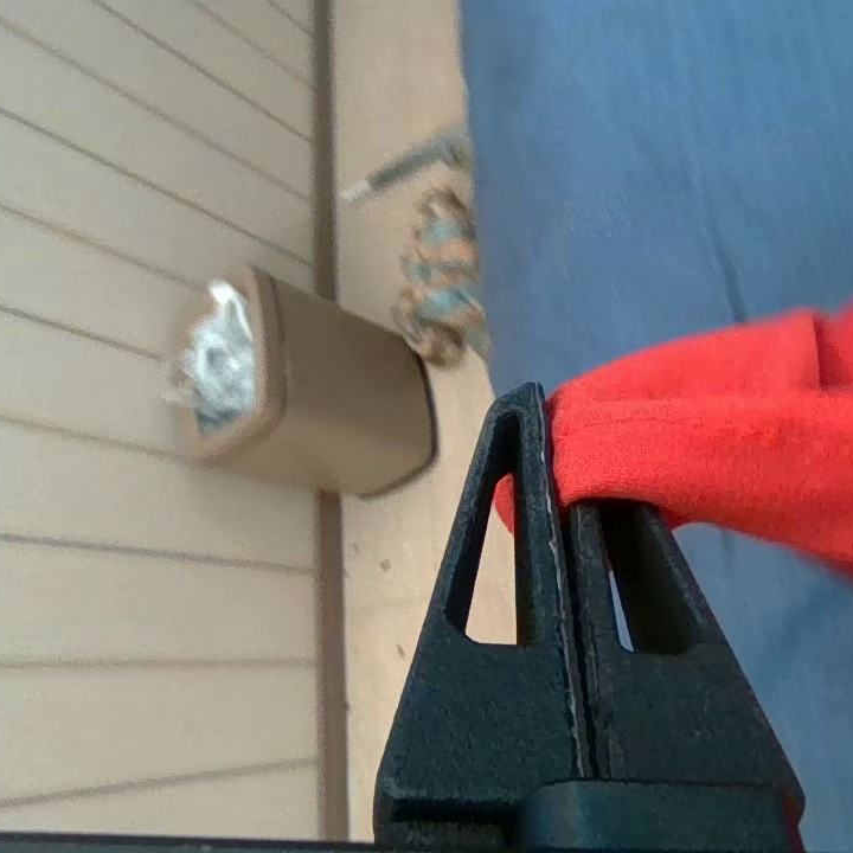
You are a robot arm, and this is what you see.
Q: Can you estimate how wide the small waste bin actually is (centimetres)? Leave out the unit.
A: 26.1
Q: How long is the small waste bin from one end to the other (centimetres)? Leave out the unit.
A: 37.0
